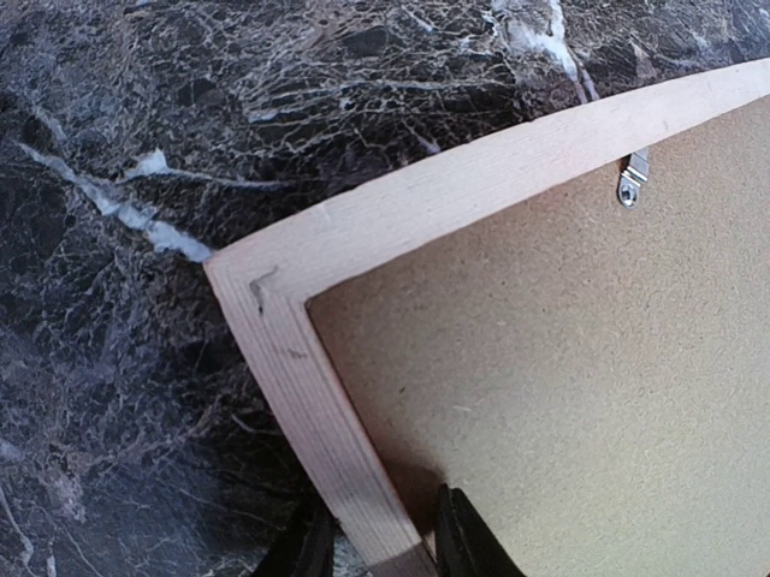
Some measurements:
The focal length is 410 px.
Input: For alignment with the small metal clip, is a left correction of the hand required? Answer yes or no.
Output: no
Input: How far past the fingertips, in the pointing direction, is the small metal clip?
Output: 4.4 centimeters
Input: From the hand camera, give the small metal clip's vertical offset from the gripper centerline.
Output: 7.7 centimeters up
